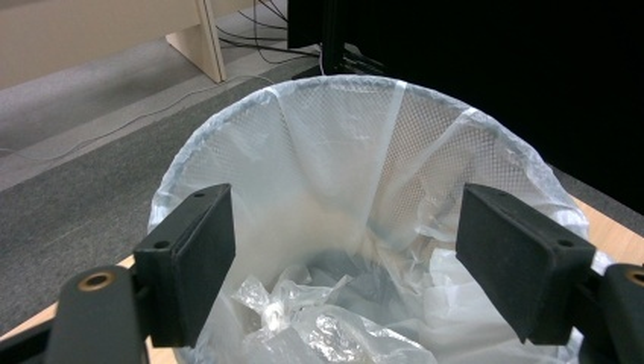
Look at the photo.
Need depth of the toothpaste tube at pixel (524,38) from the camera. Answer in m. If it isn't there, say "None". None
Give a pixel on the bin, and its distance along the optical axis in m. If it isn't there, say "None". (342,152), 0.29 m
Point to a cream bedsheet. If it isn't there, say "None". None
How far does the camera sit from point (179,172)? Answer in m. 0.19 m
